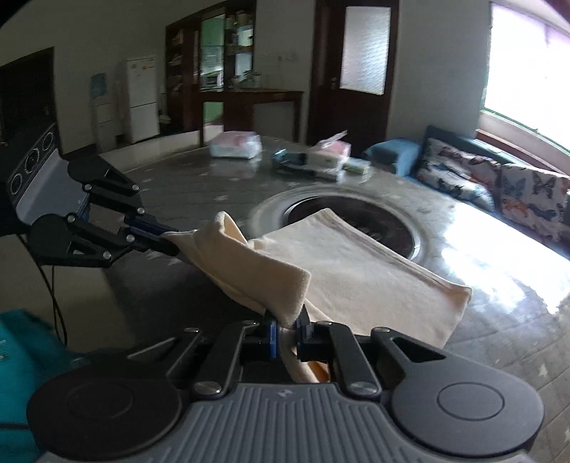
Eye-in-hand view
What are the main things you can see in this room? Cloth, table, sofa, cushions, door, shelves, robot arm
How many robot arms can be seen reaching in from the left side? There is one robot arm reaching in from the left.
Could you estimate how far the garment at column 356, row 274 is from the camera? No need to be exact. Approximately 0.3 m
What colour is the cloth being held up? Cream or beige
